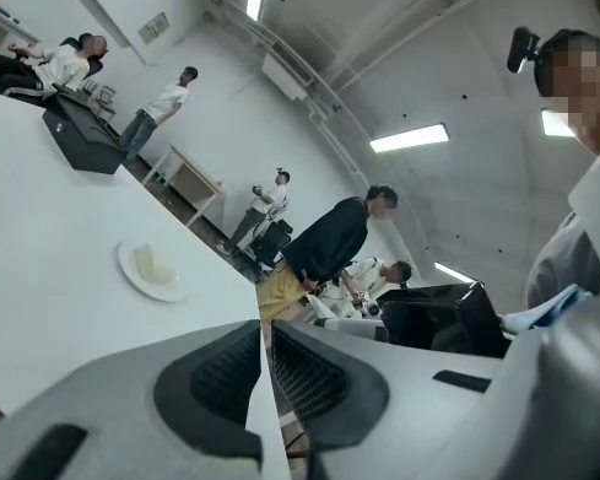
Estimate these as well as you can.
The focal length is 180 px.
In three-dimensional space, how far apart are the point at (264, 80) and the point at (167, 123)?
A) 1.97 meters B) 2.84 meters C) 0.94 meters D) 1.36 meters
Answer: A
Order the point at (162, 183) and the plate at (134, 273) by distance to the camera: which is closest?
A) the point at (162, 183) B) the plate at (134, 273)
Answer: B
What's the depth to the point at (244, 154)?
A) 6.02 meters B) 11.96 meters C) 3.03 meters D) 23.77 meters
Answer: C
